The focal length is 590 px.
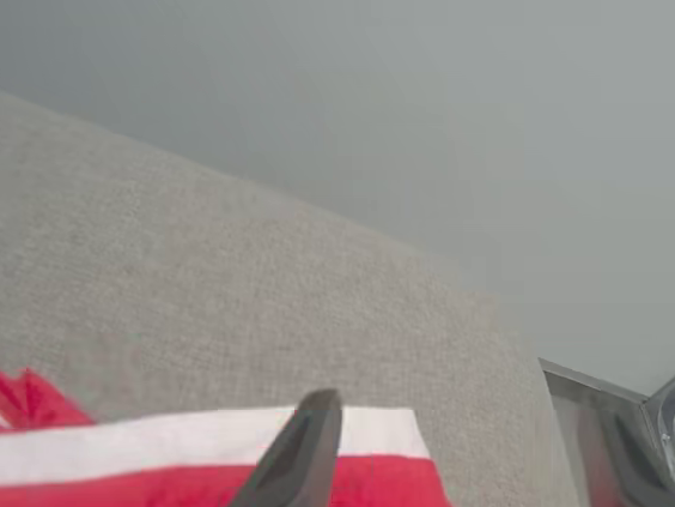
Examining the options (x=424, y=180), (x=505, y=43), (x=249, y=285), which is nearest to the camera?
(x=249, y=285)

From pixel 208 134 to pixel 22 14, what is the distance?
0.578ft

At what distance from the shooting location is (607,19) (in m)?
0.53

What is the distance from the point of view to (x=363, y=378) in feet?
0.85

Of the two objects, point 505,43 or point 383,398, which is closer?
point 383,398

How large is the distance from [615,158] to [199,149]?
0.43 m

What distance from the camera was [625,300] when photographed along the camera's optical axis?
72.3 cm

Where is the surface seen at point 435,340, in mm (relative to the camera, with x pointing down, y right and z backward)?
(46, 50, -306)

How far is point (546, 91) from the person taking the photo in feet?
1.90

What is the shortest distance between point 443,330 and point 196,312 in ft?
0.42

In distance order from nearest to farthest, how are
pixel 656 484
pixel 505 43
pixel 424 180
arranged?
pixel 656 484, pixel 505 43, pixel 424 180

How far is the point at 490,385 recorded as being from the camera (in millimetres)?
297

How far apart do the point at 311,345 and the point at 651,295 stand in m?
0.61

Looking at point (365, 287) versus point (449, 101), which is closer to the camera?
point (365, 287)

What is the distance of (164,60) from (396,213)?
265 mm

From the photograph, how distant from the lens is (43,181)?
0.29 meters

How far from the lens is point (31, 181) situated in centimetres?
28.6

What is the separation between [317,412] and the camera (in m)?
0.10

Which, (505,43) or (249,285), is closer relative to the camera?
(249,285)

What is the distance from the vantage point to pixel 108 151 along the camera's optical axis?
0.33m

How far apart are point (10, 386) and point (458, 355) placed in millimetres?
197

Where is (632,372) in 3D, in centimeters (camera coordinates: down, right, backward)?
(17.0, 43.0, -80.1)

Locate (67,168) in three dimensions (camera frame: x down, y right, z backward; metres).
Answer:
(-0.036, -0.121, -0.304)
